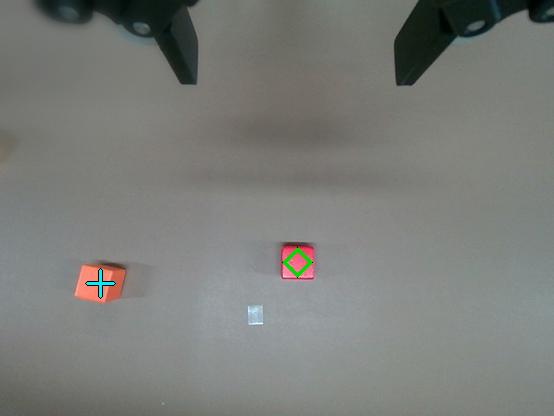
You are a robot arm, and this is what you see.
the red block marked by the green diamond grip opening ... 2.0 in
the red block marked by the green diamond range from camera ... 19.6 in
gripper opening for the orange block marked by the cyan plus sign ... 2.7 in
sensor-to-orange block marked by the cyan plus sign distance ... 19.5 in
